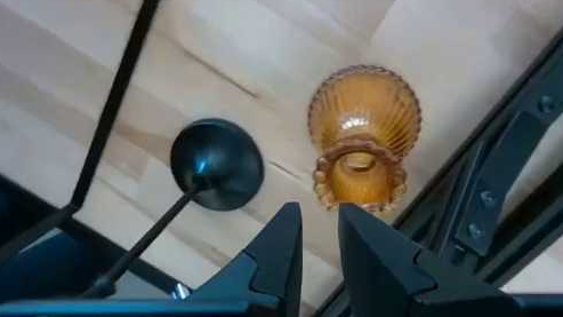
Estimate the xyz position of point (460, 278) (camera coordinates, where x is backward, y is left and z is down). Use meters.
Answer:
(-0.063, -0.031, 0.021)

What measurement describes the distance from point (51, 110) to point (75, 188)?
0.211 feet

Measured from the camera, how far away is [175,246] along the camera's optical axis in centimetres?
30.5

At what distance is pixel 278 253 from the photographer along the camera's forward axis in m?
0.074

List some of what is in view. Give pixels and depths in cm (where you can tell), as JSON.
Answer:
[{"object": "dark round holder", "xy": [217, 164], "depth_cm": 24.5}, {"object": "amber ribbed holder", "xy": [363, 133]}]

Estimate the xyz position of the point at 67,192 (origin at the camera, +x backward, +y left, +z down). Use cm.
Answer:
(-30.9, 17.6, 2.8)

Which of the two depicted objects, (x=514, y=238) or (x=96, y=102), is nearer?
(x=514, y=238)

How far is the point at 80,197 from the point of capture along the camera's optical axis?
306mm

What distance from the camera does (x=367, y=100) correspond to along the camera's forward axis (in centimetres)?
19.5

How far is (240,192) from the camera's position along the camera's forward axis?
257 millimetres

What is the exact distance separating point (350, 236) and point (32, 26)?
0.272 m

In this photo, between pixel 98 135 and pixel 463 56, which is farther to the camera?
pixel 98 135

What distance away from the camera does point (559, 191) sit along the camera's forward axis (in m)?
0.201

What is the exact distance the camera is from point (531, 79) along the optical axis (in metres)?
0.180

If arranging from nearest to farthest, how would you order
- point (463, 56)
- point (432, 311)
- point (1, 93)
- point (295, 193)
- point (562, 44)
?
point (432, 311)
point (562, 44)
point (463, 56)
point (295, 193)
point (1, 93)

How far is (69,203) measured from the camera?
312 millimetres

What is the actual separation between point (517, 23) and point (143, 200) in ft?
0.902

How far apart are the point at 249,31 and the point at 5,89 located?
0.199m
